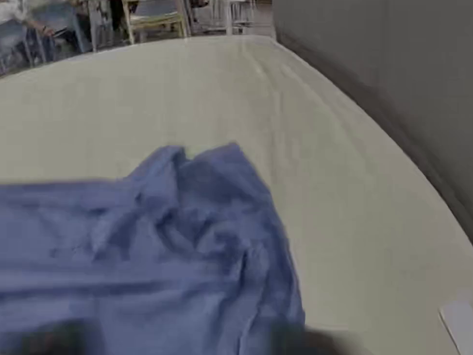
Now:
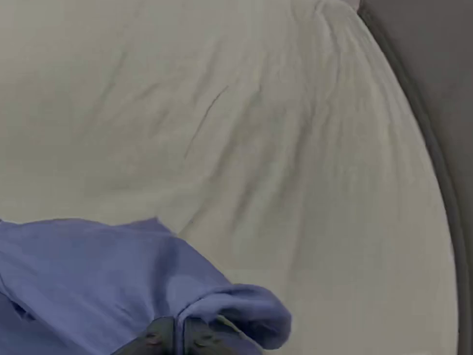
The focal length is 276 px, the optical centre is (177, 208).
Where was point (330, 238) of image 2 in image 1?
[332, 236]
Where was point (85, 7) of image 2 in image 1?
[38, 108]
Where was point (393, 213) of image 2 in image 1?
[376, 194]
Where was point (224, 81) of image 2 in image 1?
[187, 138]
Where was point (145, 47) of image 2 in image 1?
[106, 130]
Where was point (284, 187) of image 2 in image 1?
[274, 210]
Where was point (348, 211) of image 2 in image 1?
[338, 208]
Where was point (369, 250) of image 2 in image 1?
[370, 232]
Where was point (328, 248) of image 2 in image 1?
[334, 245]
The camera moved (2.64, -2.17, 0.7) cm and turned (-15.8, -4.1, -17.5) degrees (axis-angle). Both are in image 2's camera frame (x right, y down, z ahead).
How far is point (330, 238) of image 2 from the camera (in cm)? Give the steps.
In image 1: (332, 236)
Lens distortion: too large to triangulate
Estimated depth ≈ 27.8 cm
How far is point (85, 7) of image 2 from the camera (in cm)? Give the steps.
In image 1: (38, 108)
Lens distortion: too large to triangulate
Estimated depth ≈ 54.7 cm
